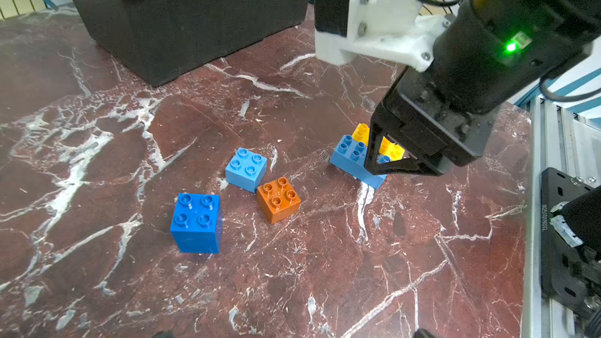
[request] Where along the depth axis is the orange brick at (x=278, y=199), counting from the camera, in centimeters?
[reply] 22.9 cm
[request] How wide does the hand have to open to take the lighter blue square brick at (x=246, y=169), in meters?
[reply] 0.036 m
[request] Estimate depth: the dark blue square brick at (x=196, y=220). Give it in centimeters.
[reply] 18.5 cm
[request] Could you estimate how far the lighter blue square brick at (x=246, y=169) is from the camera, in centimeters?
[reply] 23.9 cm
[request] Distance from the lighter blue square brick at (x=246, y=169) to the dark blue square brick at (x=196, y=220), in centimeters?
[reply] 7.5 cm
